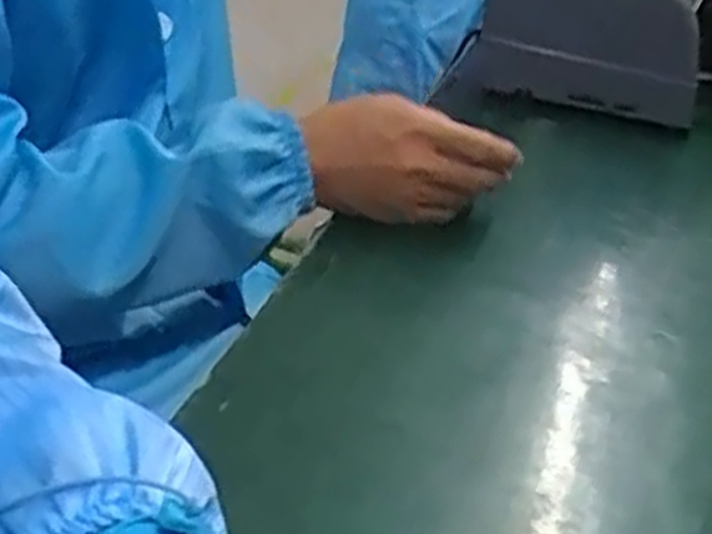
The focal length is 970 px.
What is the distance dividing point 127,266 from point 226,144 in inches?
3.66

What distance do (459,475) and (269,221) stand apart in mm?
250

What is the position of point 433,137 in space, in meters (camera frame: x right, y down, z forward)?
(0.050, -0.082, 0.624)

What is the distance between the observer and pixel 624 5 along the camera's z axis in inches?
33.68

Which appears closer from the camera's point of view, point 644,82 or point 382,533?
point 382,533

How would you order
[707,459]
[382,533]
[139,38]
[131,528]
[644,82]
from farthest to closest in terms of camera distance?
[644,82], [139,38], [707,459], [382,533], [131,528]

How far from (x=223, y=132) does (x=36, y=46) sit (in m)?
0.111

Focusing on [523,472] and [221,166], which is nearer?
[523,472]

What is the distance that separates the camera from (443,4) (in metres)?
1.692

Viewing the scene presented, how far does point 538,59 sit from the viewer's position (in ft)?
2.941

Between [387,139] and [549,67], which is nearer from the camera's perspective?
[387,139]

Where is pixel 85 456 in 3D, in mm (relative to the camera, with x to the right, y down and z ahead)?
(-77, 55, 291)

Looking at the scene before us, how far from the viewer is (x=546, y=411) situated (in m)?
0.490

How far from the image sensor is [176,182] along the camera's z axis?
23.64 inches

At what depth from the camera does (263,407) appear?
0.488 meters

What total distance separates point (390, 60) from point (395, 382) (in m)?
1.428

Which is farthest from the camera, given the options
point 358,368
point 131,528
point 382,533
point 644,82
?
point 644,82

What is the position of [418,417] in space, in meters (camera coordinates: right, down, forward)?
(0.032, 0.076, 0.490)

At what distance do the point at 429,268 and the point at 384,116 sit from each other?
10.3cm

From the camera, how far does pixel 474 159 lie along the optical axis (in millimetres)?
639

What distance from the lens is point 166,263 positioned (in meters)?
0.622

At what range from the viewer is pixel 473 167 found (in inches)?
25.37
